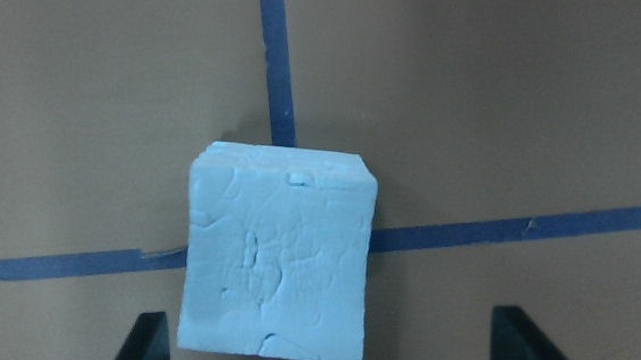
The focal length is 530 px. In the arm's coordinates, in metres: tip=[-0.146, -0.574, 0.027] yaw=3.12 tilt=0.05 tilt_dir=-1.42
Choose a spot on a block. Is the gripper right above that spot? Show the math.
Block: pixel (277, 249)
Going straight down, the gripper lands at: (326, 321)
Offset right in the picture ≈ -0.015 m
Offset up in the picture ≈ 0.024 m
Picture right, in the arm's axes = (cos(yaw), sin(yaw)) = (cos(3.12), sin(3.12)) = (-1.000, 0.022)
Picture up, in the arm's axes = (-sin(yaw), cos(yaw)) = (-0.022, -1.000)
Move = offset right * picture right + offset up * picture up = -0.015 * (-1.000, 0.022) + 0.024 * (-0.022, -1.000) = (0.014, -0.024) m
Target = tip + move = (-0.146, -0.574) + (0.014, -0.024) = (-0.132, -0.598) m
Length of the move = sqrt(0.014^2 + (-0.024)^2) = 0.028 m
Lined up (within 0.02 m)? 0.028 >= 0.02, so no
